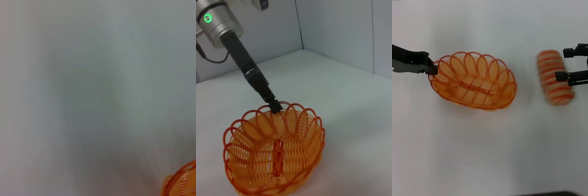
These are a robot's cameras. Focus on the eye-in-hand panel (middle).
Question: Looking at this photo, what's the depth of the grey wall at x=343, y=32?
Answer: 701 mm

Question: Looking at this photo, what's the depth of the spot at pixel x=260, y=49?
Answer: 897 mm

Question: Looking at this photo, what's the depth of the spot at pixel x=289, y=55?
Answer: 941 mm

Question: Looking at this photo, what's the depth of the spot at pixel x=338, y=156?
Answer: 393 mm

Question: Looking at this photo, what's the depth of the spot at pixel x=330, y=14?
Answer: 728 mm

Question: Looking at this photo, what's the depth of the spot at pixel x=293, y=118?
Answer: 431 mm

